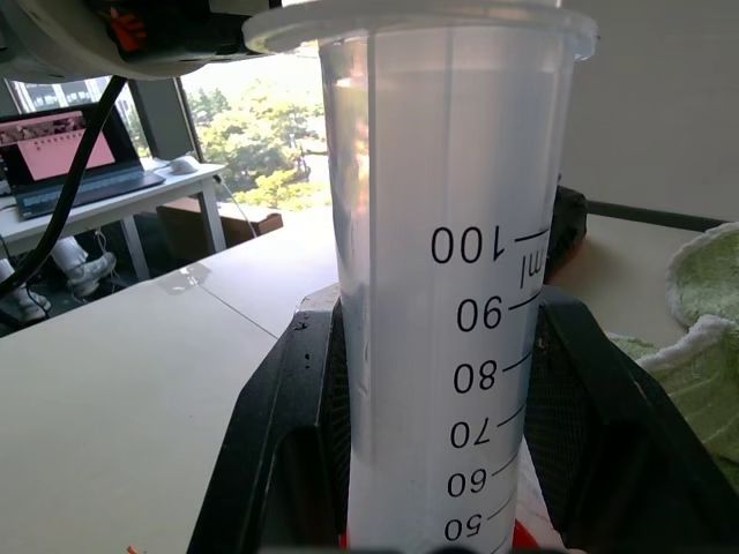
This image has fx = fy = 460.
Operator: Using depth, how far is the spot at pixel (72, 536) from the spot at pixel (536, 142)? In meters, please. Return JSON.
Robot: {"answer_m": 0.319}
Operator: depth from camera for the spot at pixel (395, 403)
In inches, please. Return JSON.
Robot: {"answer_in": 2.9}
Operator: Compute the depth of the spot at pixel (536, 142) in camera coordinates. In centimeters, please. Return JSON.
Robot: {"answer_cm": 6.3}
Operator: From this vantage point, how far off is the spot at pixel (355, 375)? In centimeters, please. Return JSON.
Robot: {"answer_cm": 7.9}
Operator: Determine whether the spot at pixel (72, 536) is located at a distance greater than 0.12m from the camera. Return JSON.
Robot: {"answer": true}
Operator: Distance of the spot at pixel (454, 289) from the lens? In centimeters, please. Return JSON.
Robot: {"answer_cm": 6.6}
